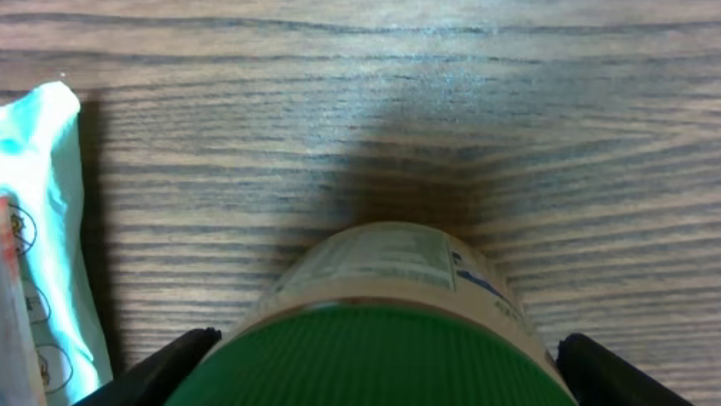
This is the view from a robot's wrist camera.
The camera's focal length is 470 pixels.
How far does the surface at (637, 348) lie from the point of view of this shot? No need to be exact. 12 cm.
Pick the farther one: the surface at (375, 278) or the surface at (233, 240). The surface at (233, 240) is deeper.
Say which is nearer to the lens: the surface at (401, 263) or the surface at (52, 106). The closer one is the surface at (401, 263).
